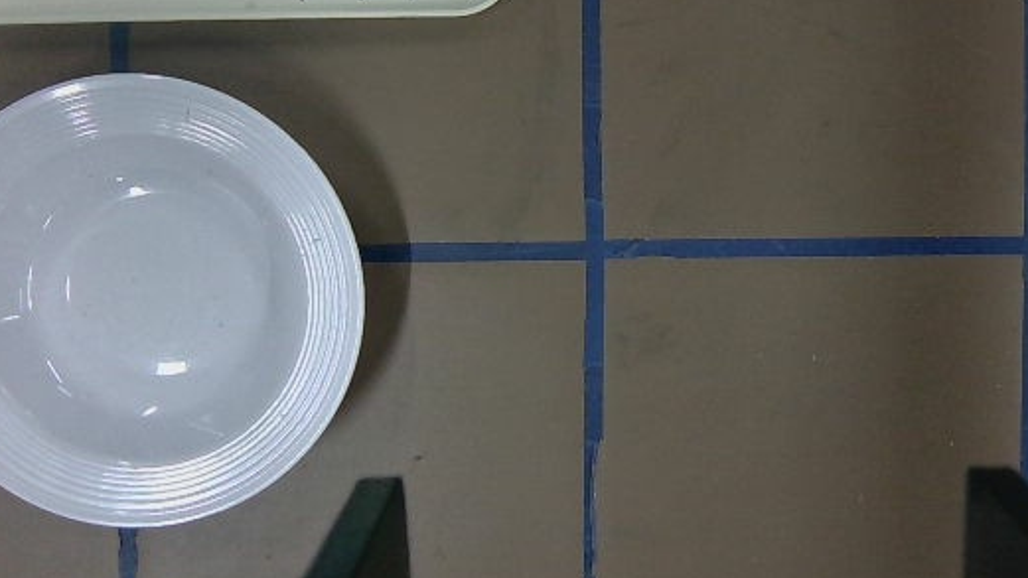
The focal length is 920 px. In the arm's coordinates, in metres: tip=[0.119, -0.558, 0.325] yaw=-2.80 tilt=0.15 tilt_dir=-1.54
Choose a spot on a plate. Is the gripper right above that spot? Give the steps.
Plate: pixel (170, 271)
Spot straight below the gripper: (609, 290)
Offset right in the image ≈ -0.226 m
Offset up in the image ≈ 0.016 m
Image right, in the arm's axes = (cos(yaw), sin(yaw)) = (cos(-2.80), sin(-2.80)) = (-0.942, -0.335)
Image up, in the arm's axes = (-sin(yaw), cos(yaw)) = (0.335, -0.942)
Move = offset right * image right + offset up * image up = -0.226 * (-0.942, -0.335) + 0.016 * (0.335, -0.942) = (0.218, 0.061) m
New position = tip + move = (0.119, -0.558) + (0.218, 0.061) = (0.337, -0.497) m
Length of the move = sqrt(0.218^2 + 0.061^2) = 0.226 m
Lined up (within 0.02 m)? 0.226 >= 0.02, so no
